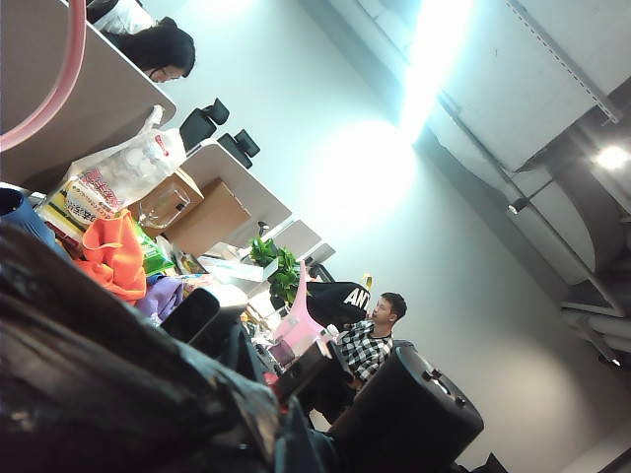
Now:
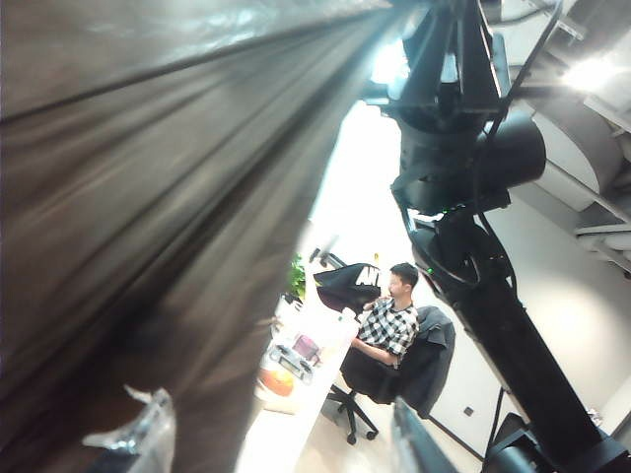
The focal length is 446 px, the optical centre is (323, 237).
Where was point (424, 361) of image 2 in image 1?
hidden
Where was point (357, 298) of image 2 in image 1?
[341, 315]
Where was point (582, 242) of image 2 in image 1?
[565, 316]
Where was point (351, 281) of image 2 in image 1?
[339, 298]
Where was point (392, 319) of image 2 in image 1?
[367, 344]
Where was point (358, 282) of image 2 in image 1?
[346, 301]
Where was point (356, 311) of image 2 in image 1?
[339, 330]
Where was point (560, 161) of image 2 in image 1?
[564, 232]
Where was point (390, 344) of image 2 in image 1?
[359, 368]
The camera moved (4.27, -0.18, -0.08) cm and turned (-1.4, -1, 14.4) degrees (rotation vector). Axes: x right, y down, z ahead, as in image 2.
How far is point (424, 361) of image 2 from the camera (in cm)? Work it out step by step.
In image 1: hidden, so can't triangulate
Depth ~ 306.7 cm
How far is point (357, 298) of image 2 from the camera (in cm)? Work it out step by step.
In image 1: (341, 315)
Lens distortion: small
Without the rotation = (341, 315) rotated by (1.4, 1, -14.4) degrees = (366, 296)
Shift in x = 366 - 357 = 9 px, too small to triangulate
Depth ~ 203.3 cm
